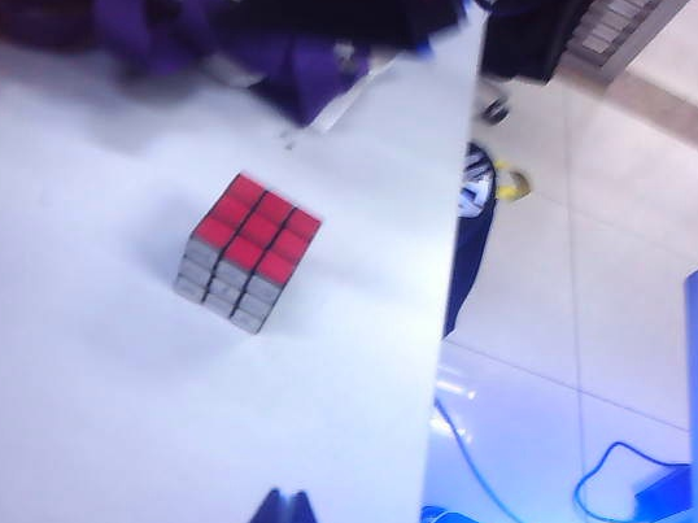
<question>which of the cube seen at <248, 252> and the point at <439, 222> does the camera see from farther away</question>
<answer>point at <439, 222></answer>
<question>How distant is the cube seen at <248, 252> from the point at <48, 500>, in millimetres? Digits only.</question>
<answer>152</answer>
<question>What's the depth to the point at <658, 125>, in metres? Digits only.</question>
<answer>2.260</answer>
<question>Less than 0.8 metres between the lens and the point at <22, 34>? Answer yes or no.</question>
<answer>Yes</answer>
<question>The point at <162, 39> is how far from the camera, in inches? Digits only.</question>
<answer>15.9</answer>
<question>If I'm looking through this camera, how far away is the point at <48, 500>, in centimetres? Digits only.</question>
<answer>27.7</answer>
